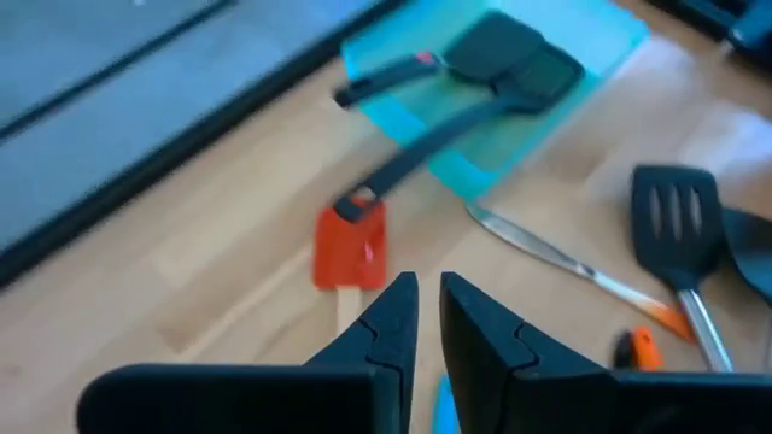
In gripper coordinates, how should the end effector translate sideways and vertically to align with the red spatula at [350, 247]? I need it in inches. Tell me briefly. Go 1.8 in left and 3.2 in down.
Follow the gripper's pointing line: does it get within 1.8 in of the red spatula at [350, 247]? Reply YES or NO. NO
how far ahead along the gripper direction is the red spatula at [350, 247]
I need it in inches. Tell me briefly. 8.5 in forward.
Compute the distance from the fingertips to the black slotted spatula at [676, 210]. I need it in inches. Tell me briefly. 13.6 in in a straight line.
